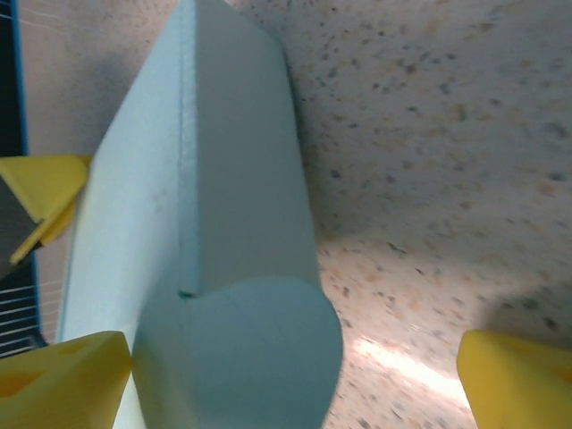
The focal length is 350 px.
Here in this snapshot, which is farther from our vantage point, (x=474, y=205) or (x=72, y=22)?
(x=72, y=22)

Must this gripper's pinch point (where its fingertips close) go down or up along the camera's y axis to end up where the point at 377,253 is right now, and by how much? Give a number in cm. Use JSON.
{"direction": "up", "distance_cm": 2.3}

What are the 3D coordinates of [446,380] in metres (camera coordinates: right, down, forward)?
(0.047, 0.048, 0.103)

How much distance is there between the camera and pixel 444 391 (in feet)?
0.34

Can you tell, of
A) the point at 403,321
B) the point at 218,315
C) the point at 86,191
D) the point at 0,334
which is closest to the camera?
the point at 218,315

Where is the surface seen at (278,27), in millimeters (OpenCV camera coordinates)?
(-4, -76, 138)

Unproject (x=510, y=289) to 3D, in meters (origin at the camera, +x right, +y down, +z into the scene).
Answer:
(0.058, 0.018, 0.089)

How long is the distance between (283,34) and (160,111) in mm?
63

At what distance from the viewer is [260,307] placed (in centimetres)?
7.1

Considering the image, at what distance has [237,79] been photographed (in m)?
0.10

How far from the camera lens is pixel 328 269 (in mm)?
131

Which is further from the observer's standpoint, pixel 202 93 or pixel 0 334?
pixel 0 334

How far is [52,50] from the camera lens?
365 mm

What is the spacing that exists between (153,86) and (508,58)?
4.12 inches

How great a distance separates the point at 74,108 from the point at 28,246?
0.21 meters

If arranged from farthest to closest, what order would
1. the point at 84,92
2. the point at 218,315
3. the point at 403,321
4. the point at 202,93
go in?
the point at 84,92 > the point at 403,321 > the point at 202,93 > the point at 218,315

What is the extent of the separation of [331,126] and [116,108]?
0.20 meters

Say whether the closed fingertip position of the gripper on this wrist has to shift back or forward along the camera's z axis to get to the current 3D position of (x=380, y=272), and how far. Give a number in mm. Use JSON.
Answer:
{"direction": "forward", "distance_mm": 23}

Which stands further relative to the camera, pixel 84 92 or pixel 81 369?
pixel 84 92

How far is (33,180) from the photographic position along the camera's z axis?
17.5cm

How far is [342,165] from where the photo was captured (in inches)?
4.82

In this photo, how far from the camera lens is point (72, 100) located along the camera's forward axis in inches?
13.05

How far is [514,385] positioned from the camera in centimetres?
7.1

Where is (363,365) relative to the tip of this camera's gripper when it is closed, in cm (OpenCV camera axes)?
(2.6, 1.7, 3.0)

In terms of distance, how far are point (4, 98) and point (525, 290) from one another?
0.70m

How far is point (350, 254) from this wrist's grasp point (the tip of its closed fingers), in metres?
0.04

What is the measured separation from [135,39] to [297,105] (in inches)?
6.20
